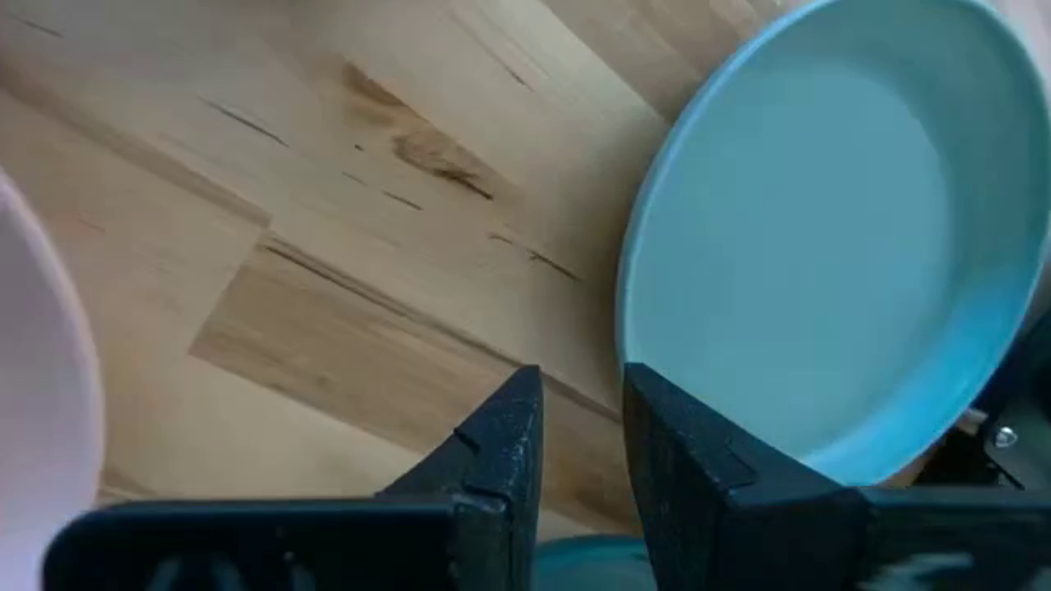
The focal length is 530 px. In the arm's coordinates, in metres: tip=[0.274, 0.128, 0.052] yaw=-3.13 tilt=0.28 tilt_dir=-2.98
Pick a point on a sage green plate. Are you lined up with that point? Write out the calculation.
Sage green plate: pixel (838, 230)
Where the gripper would land: (513, 294)
Offset right in the image ~ 0.126 m
Offset up in the image ~ 0.014 m
Image right, in the arm's axes = (cos(yaw), sin(yaw)) = (cos(-3.13), sin(-3.13)) = (-1.000, -0.012)
Image up, in the arm's axes = (-sin(yaw), cos(yaw)) = (0.012, -1.000)
Move = offset right * image right + offset up * image up = 0.126 * (-1.000, -0.012) + 0.014 * (0.012, -1.000) = (-0.126, -0.016) m
New position = tip + move = (0.274, 0.128) + (-0.126, -0.016) = (0.148, 0.112) m
Distance to move = sqrt((-0.126)**2 + (-0.016)**2) = 0.127 m
Lined up (within 0.02 m)? 0.127 >= 0.02, so no
